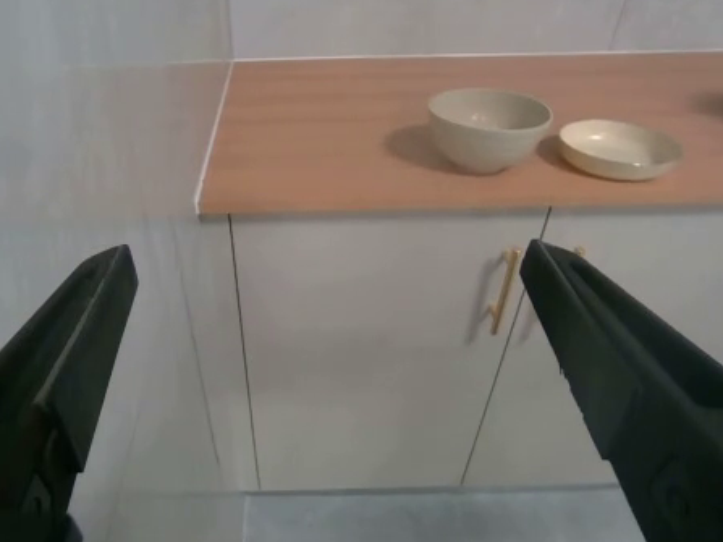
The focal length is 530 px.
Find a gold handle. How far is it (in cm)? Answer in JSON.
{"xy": [508, 254], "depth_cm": 63.8}
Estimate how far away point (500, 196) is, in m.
0.578
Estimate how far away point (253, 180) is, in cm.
59.9
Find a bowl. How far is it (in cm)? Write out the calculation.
Location: (468, 128)
Opposite edges: (432, 131), (545, 131)
Size in the image = 545 - 432 = 113 px
Physical size ≈ 12.2 cm
Distance = focal length × physical size / size in the image = 530 × 12.2 / 113 = 57.2 cm
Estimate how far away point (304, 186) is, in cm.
58.5
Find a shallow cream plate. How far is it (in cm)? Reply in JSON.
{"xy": [623, 162], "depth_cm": 59.6}
